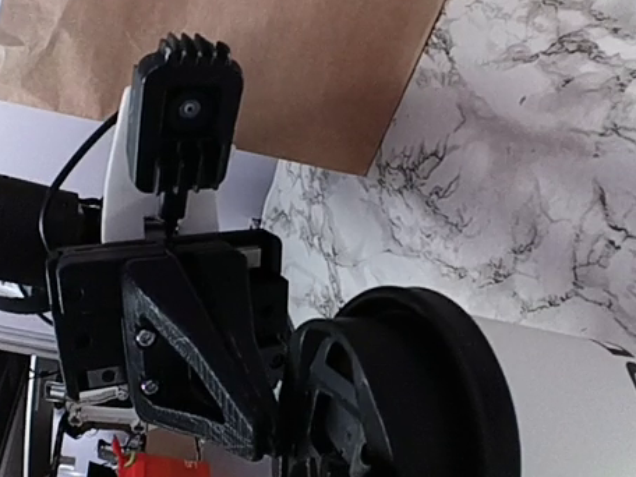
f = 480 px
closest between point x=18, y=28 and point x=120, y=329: point x=120, y=329
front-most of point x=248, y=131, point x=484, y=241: point x=484, y=241
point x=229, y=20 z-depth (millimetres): 301
